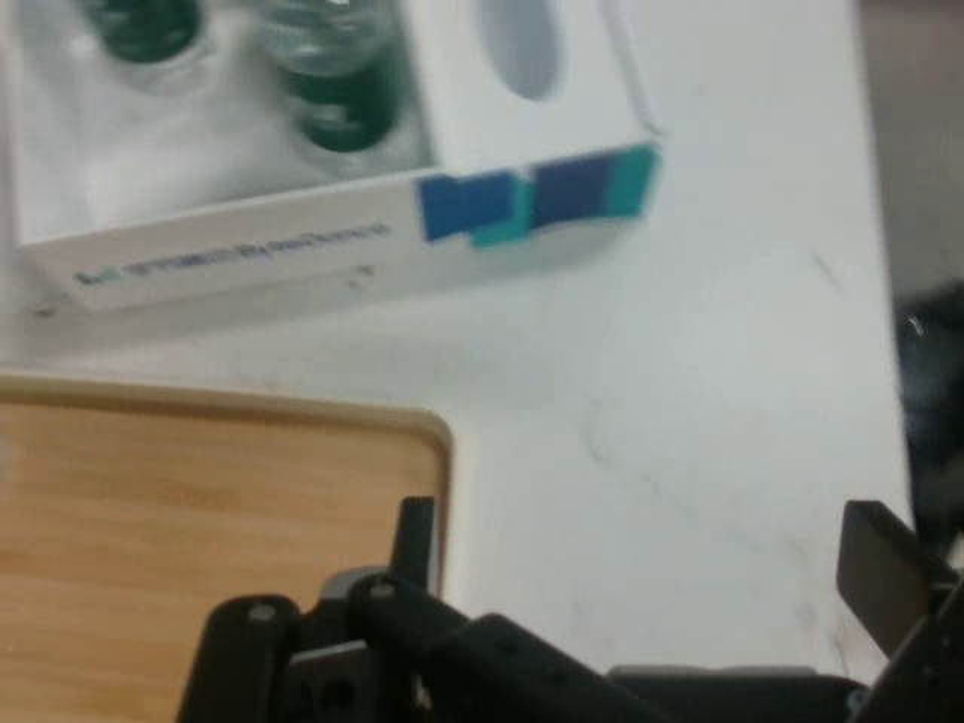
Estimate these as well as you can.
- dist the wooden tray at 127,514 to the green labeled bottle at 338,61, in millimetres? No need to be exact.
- About 232 mm.
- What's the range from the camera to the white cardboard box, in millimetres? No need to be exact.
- The white cardboard box sits about 426 mm away.
